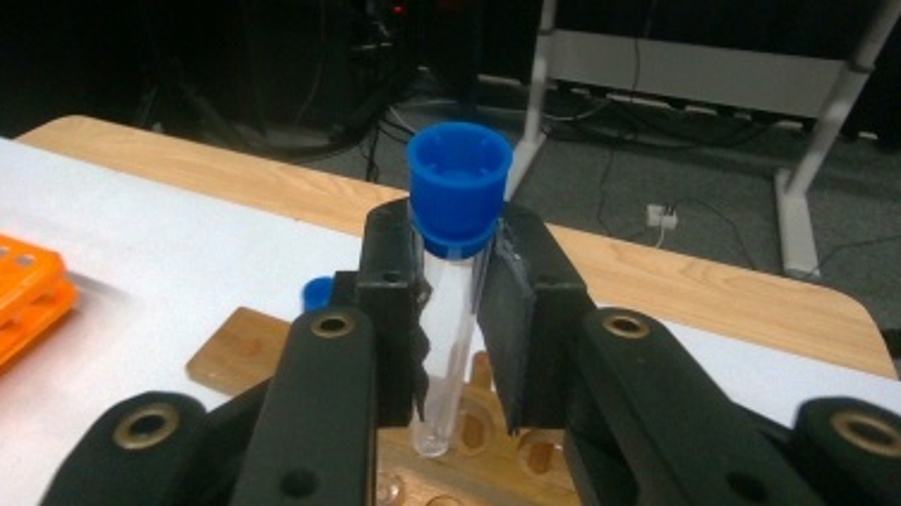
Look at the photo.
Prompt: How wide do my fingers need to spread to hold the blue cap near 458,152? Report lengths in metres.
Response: 0.013 m.

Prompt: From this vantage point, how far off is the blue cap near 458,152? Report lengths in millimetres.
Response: 75 mm.

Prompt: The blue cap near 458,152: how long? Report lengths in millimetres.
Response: 20 mm.

